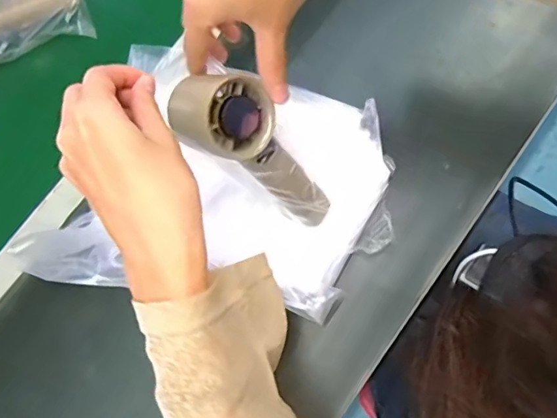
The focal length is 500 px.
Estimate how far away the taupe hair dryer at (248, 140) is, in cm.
39.5
